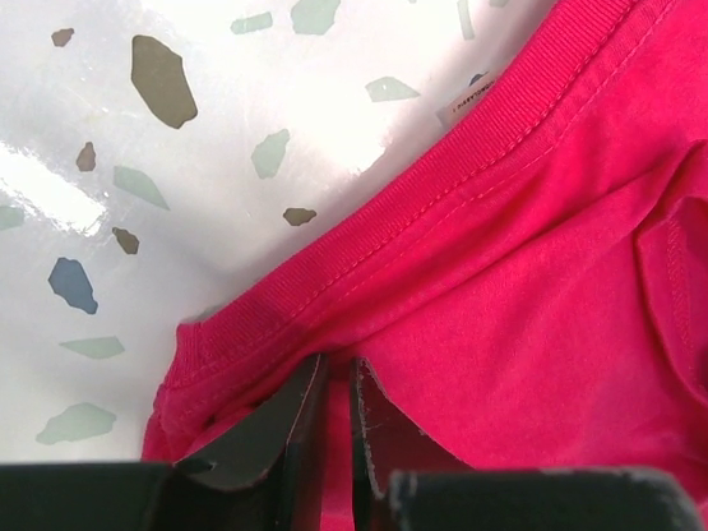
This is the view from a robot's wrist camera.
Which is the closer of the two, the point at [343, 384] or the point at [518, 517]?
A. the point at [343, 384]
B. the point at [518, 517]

B

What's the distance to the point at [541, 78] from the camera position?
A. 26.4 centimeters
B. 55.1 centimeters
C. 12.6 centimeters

C

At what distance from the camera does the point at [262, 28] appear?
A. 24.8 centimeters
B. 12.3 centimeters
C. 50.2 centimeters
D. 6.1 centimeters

B

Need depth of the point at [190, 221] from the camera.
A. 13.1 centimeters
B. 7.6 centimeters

A

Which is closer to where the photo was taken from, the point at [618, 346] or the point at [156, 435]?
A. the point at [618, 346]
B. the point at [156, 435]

B

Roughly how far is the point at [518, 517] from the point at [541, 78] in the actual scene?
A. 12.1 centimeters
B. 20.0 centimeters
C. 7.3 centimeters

A

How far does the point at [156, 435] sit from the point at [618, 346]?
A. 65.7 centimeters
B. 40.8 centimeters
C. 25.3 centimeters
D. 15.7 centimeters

D

